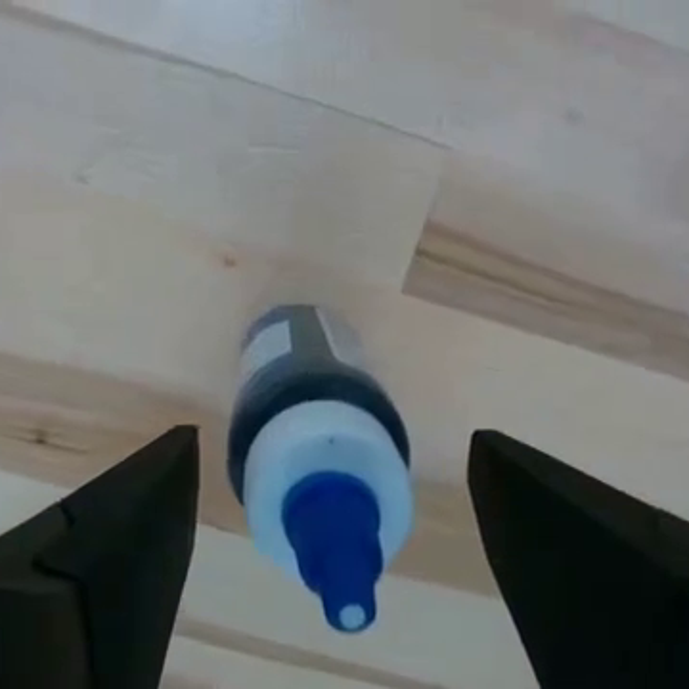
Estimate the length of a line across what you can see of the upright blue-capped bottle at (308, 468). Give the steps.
Physical size ≈ 3.3 cm
Edge pixels: (228, 468), (408, 468)
Size in the image = 408 − 228 = 180 px
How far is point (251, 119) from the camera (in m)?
0.173
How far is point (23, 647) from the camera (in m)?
0.050
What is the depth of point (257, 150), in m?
0.175
